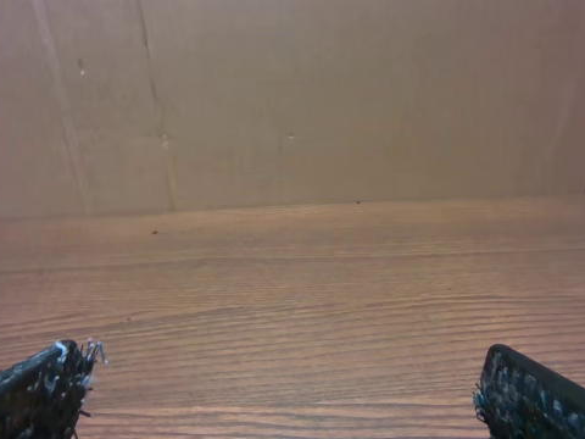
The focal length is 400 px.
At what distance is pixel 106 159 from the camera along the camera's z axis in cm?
61.0

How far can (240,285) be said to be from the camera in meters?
0.444

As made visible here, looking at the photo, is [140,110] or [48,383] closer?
[48,383]

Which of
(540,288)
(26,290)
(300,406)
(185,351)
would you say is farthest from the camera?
(26,290)

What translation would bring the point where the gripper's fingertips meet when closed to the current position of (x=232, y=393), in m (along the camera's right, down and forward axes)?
(-0.047, 0.103, 0.217)

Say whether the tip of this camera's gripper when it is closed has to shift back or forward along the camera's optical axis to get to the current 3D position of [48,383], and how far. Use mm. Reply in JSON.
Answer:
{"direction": "back", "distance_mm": 19}

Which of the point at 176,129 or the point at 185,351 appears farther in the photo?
the point at 176,129

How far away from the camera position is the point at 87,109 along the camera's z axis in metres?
0.579

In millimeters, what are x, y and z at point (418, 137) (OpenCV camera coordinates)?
(191, -124, 597)

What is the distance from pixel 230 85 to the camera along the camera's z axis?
0.566m

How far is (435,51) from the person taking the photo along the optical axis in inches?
21.52

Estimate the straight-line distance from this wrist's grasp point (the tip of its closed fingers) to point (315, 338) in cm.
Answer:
27.9

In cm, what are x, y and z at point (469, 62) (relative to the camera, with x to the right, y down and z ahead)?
(24.9, -22.0, 55.3)

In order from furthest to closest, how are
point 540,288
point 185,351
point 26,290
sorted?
point 26,290, point 540,288, point 185,351

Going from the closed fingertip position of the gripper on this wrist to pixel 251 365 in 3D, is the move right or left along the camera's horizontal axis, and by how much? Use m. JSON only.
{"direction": "left", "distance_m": 0.034}

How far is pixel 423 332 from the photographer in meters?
0.363

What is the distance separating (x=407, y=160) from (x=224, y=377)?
16.95 inches

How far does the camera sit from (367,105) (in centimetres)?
57.7

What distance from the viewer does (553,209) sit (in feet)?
1.906

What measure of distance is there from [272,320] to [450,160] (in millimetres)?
395

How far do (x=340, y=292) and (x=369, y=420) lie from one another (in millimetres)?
155

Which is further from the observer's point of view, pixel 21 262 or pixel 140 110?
pixel 140 110

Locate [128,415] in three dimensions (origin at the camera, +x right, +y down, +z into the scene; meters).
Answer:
(-0.124, 0.148, 0.298)

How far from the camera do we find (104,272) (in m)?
0.482

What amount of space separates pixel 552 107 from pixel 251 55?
0.446 metres

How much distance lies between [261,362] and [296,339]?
40mm

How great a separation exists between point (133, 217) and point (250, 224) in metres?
0.196
